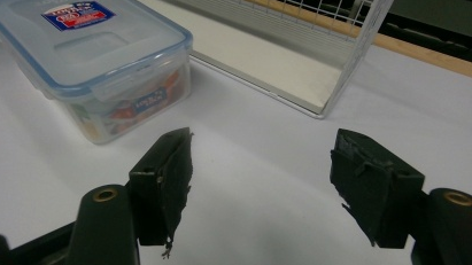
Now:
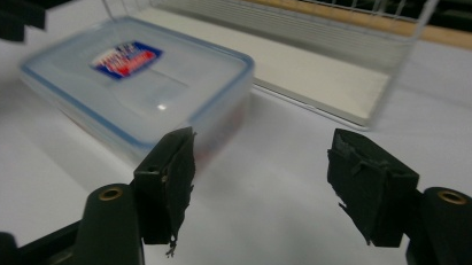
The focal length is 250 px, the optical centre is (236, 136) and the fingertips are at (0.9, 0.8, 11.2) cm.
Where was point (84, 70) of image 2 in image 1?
[35, 17]
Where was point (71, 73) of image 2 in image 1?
[22, 20]
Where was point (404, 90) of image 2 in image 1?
[357, 86]
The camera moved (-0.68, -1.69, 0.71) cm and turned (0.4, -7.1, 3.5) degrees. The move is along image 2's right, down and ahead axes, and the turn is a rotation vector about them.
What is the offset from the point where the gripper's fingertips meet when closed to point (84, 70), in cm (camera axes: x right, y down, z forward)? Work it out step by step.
In image 1: (35, 17)
Lens distortion: too large to triangulate
Estimated depth ≈ 21.1 cm
Right of the camera ≈ -13.0 cm
Down from the camera ≈ -5.6 cm
From the fingertips = (right, down, depth) - fingertips = (-13.0, -5.6, 21.1) - (0.9, 0.8, 11.2) = (-13.9, -6.4, 9.9) cm
Between the fingers? no
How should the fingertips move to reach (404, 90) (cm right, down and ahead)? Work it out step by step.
In image 1: (357, 86)
Lens distortion: small
Without the rotation = (357, 86) rotated by (-0.4, 7.1, -3.5) degrees = (394, 76)
Parallax in y = 76 - 90 = -14 px
Pixels from centre = 76 - 136 = -60 px
Depth = (focal length * move down - pixels from centre * move ahead) / parallax = (250 * (-1.69) - (-60) * 0.71) / (-14) = (-422.5 - (-42.6)) / (-14) = -379.9 / (-14) = 27.1 cm
Right of the camera ≈ 18.4 cm
Down from the camera ≈ -5.0 cm
From the fingertips = (right, down, depth) - fingertips = (18.4, -5.0, 27.1) - (0.9, 0.8, 11.2) = (17.5, -5.8, 15.9) cm
Between the fingers? no
